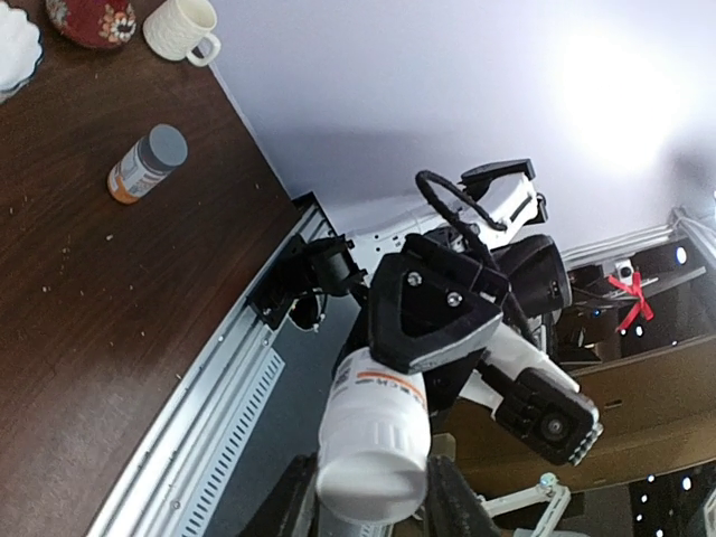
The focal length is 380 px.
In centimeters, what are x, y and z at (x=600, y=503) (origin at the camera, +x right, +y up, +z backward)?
(228.8, -221.6, -277.6)

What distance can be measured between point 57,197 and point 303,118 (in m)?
0.47

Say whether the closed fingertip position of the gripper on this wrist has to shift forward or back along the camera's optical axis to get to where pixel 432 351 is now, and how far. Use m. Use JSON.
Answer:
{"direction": "forward", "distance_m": 0.036}

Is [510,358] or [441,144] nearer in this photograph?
[510,358]

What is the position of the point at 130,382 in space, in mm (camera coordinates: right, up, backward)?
(-261, -113, -346)

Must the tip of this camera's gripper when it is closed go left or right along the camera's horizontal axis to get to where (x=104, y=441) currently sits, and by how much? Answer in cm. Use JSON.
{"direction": "left", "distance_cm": 27.1}

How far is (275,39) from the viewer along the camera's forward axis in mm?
585

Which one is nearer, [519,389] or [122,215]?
[519,389]

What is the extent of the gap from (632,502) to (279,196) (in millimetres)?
4771

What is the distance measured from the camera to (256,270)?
581 mm

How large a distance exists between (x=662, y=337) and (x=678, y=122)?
369.6cm

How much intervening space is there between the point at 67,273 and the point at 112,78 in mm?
286

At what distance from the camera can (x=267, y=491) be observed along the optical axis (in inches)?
18.18

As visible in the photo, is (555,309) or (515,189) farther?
(515,189)

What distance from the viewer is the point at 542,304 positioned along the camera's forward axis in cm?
25.1

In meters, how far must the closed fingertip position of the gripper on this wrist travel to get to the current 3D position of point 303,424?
0.53

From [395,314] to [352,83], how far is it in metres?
0.59

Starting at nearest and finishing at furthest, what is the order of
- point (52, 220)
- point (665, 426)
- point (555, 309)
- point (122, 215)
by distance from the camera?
1. point (555, 309)
2. point (52, 220)
3. point (122, 215)
4. point (665, 426)

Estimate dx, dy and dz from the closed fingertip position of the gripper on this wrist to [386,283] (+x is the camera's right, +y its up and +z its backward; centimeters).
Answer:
(0.7, 5.1, -6.8)

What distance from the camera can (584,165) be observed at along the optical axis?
0.59 m

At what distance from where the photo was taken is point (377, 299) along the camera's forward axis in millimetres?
150

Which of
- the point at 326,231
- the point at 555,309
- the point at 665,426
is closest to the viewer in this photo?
the point at 555,309

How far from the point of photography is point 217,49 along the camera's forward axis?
0.50 meters

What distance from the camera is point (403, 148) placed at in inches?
26.20

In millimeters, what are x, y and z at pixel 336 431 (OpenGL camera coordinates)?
(-8, -39, -92)

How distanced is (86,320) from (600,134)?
80.8 centimetres

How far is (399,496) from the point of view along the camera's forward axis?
0.08 m
